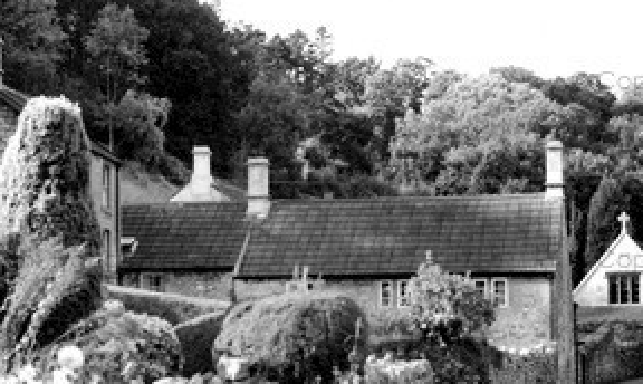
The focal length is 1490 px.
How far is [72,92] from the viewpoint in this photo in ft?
216

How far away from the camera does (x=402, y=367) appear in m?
32.9

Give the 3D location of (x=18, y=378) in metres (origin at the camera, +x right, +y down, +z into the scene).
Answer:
(-1.84, 1.14, 9.17)

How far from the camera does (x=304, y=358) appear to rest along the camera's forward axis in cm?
2317

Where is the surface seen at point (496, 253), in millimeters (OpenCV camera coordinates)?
(6160, 2154, 52015)

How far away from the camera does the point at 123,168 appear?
70.2 m

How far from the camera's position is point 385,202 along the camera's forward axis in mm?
56031

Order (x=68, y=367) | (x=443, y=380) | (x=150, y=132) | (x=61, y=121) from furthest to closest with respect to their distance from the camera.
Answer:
(x=150, y=132)
(x=443, y=380)
(x=61, y=121)
(x=68, y=367)

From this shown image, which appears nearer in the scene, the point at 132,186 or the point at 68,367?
the point at 68,367

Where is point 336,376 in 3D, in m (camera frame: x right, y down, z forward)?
(0.23, 2.95, 23.77)

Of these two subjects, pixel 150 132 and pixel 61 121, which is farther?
pixel 150 132

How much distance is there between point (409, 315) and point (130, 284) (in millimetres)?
16543

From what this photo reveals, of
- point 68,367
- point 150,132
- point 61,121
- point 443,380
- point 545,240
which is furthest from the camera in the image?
point 150,132

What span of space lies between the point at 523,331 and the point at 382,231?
6685 millimetres

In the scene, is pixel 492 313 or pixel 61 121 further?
pixel 492 313

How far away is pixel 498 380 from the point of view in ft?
136

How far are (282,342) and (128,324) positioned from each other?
191 inches

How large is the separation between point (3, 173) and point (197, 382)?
7.09 metres

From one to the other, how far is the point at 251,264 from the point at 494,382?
46.9ft

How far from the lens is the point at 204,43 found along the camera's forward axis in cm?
7922

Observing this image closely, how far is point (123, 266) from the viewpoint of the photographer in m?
53.6

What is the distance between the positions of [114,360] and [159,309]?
2492 cm

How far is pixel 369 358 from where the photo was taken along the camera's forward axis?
33.4 meters
